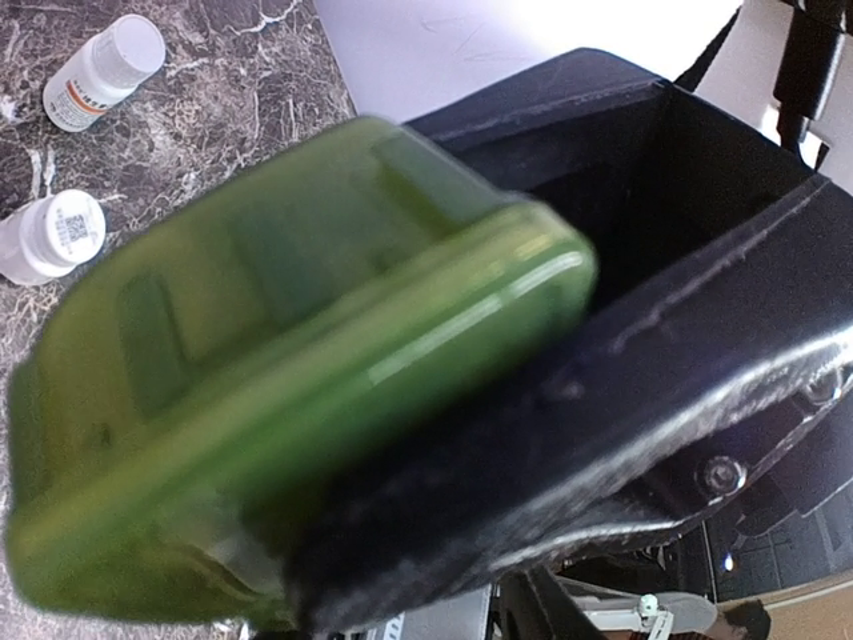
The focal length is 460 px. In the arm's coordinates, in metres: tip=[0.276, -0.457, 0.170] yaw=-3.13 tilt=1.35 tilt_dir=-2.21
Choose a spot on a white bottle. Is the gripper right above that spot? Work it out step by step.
White bottle: pixel (125, 54)
Going straight down, the gripper lands at: (425, 564)
Gap right in the picture ≈ -0.076 m
Gap up in the picture ≈ 0.160 m
Picture right, in the arm's axes = (cos(yaw), sin(yaw)) = (cos(-3.13), sin(-3.13)) = (-1.000, -0.012)
Picture up, in the arm's axes = (-sin(yaw), cos(yaw)) = (0.012, -1.000)
Move = gap right · picture right + gap up · picture up = -0.076 · (-1.000, -0.012) + 0.160 · (0.012, -1.000) = (0.078, -0.159) m
Target = tip + move = (0.276, -0.457) + (0.078, -0.159) = (0.354, -0.616) m
Distance to move = √(0.078² + (-0.159)²) = 0.177 m
Lined up (within 0.02 m)? 0.177 ≥ 0.02, so no
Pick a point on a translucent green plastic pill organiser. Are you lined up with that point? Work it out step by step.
Translucent green plastic pill organiser: pixel (356, 283)
Going straight down, the gripper lands at: (425, 564)
Gap right in the picture ≈ -0.083 m
Gap up in the picture ≈ 0.019 m
Picture right, in the arm's axes = (cos(yaw), sin(yaw)) = (cos(-3.13), sin(-3.13)) = (-1.000, -0.012)
Picture up, in the arm's axes = (-sin(yaw), cos(yaw)) = (0.012, -1.000)
Move = gap right · picture right + gap up · picture up = -0.083 · (-1.000, -0.012) + 0.019 · (0.012, -1.000) = (0.083, -0.018) m
Target = tip + move = (0.276, -0.457) + (0.083, -0.018) = (0.359, -0.475) m
Distance to move = √(0.083² + (-0.018)²) = 0.085 m
Lined up (within 0.02 m)? 0.085 ≥ 0.02, so no
